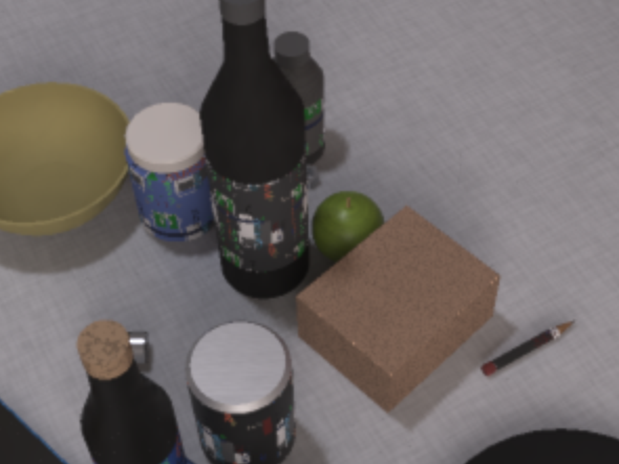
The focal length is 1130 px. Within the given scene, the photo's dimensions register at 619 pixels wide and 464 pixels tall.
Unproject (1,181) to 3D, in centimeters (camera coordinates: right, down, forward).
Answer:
(-27.5, -4.5, 101.8)

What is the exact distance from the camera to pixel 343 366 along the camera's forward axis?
88.9 cm

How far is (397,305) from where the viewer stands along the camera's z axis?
868 millimetres

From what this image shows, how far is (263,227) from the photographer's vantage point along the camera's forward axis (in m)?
0.868

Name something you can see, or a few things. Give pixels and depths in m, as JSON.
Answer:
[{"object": "bottle", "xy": [133, 439], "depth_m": 0.703}]

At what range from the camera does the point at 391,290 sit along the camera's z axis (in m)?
0.876

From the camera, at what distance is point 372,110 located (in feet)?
3.520

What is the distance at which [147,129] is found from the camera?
919 mm

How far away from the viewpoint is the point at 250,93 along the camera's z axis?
0.776 metres

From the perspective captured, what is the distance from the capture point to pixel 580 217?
0.992 m
